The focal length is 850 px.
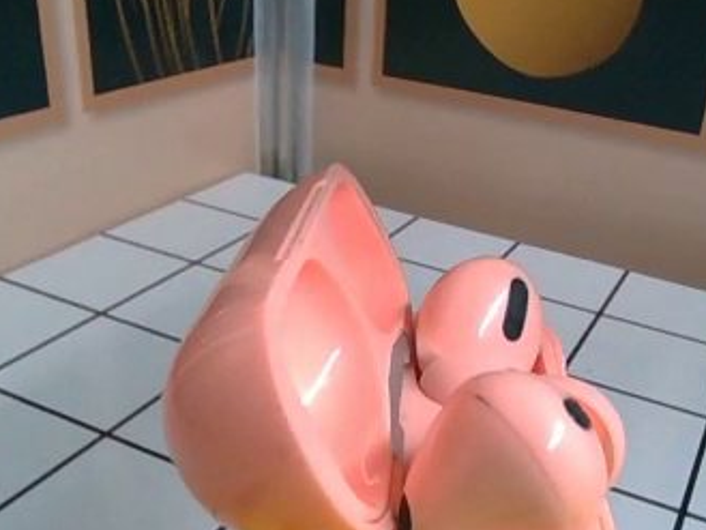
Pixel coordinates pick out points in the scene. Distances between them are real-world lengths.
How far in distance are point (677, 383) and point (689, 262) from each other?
0.224 m

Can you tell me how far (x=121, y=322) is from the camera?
23.46 inches

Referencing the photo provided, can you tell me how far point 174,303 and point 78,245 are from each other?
5.07 inches

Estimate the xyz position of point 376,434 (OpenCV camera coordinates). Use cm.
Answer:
(0.2, 1.5, 7.3)

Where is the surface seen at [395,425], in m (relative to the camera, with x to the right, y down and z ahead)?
(0.004, 0.015, 0.078)

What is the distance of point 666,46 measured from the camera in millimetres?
695

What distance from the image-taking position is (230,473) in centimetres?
6.3

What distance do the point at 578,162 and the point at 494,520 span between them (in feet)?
2.422

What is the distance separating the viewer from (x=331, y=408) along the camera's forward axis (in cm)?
6.8

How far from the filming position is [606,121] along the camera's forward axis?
2.428 feet

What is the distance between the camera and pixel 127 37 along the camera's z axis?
0.706 metres

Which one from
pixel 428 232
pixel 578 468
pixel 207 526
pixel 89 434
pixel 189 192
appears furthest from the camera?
pixel 189 192

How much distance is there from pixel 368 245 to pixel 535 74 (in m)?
0.701

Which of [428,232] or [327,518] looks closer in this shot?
[327,518]

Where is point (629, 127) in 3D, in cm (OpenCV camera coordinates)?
(24.4, -12.2, 73.1)

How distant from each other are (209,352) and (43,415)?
0.468 metres

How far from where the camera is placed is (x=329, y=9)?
2.764ft

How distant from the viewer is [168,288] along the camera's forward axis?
25.39 inches

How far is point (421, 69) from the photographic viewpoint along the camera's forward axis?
2.673 feet

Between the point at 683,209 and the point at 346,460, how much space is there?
0.727 m

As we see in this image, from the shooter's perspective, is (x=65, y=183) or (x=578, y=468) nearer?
(x=578, y=468)

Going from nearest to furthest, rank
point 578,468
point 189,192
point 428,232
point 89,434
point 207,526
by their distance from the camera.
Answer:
point 578,468
point 207,526
point 89,434
point 428,232
point 189,192

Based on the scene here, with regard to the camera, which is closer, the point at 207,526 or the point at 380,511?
the point at 380,511
